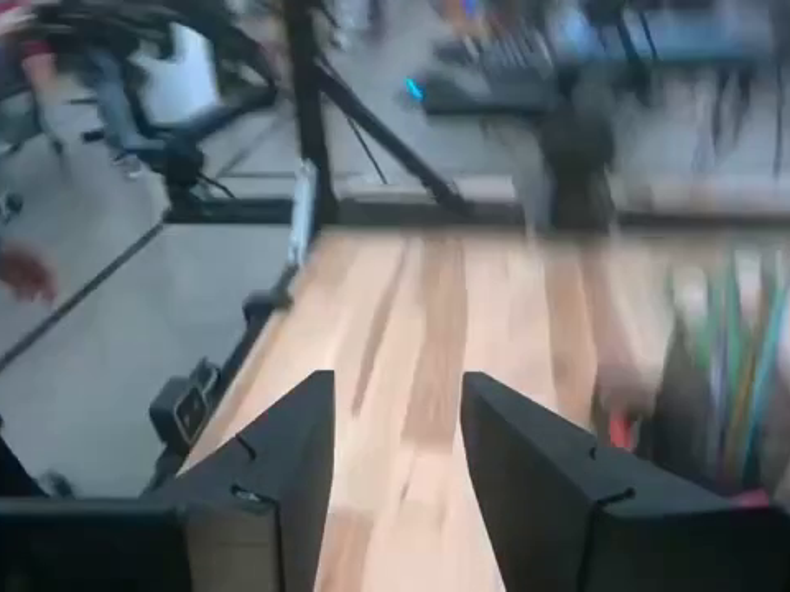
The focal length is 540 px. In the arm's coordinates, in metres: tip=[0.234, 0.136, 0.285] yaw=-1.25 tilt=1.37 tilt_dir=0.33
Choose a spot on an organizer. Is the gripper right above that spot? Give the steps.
Organizer: at (718, 395)
Going straight down, the gripper lands: below the image
Error right in the image ≈ 0.242 m
Error up in the image ≈ 0.203 m
Image right, in the arm's axes = (cos(yaw), sin(yaw)) = (cos(-1.25), sin(-1.25)) = (0.315, -0.949)
Image up, in the arm's axes = (-sin(yaw), cos(yaw)) = (0.949, 0.315)
Move = error right · image right + error up · image up = 0.242 · (0.315, -0.949) + 0.203 · (0.949, 0.315) = (0.269, -0.166) m
New position = tip + move = (0.234, 0.136) + (0.269, -0.166) = (0.503, -0.030) m
Length of the move = √(0.269² + (-0.166)²) = 0.316 m
Lined up (within 0.02 m)? 0.316 ≥ 0.02, so no
